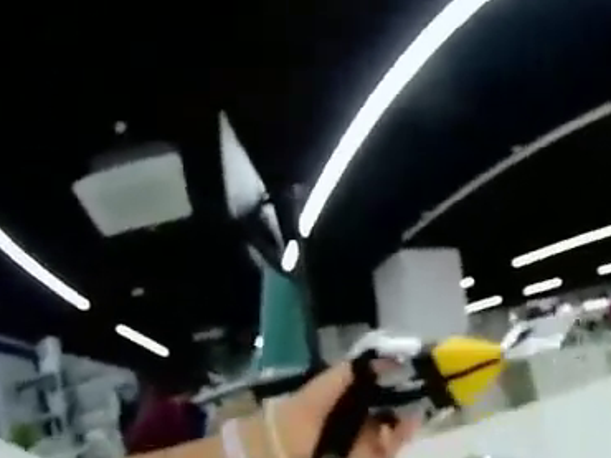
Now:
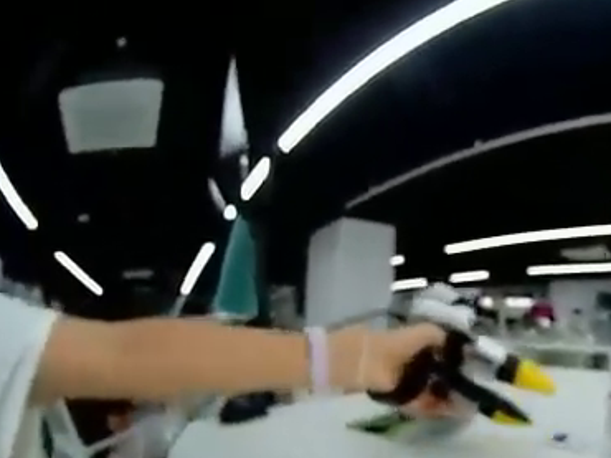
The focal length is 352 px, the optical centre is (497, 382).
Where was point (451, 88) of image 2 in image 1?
[473, 100]
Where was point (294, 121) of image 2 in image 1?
[326, 165]
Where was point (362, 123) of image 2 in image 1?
[396, 153]
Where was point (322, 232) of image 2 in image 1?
[385, 267]
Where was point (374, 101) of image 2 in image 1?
[400, 130]
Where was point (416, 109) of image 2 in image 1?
[446, 129]
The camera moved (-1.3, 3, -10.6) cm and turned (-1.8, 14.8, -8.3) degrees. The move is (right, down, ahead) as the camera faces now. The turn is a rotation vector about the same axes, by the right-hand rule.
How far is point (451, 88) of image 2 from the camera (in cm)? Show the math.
Match in image 1: (473, 100)
Lens distortion: too large to triangulate
Estimated depth ~ 203.8 cm
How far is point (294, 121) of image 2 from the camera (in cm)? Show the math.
Match in image 1: (326, 165)
Lens distortion: too large to triangulate
Estimated depth ~ 180.7 cm
